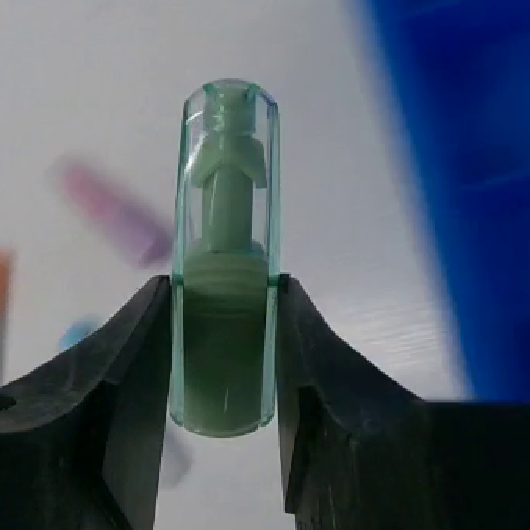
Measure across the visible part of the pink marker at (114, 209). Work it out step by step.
Real size ≈ 2.8 cm
Edge pixels: (99, 227), (127, 196)
Size in the image = sqrt((127 - 99)^2 + (227 - 196)^2) = 42 px
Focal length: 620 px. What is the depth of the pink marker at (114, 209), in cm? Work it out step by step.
Distance = focal length * real size / size in the image = 620 * 2.8 / 42 = 41.3 cm
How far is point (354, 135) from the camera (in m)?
0.335
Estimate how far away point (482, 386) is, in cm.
20.6
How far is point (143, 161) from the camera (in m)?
0.405
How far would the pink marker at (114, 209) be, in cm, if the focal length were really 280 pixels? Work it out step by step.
Distance = focal length * real size / size in the image = 280 * 2.8 / 42 = 18.7 cm
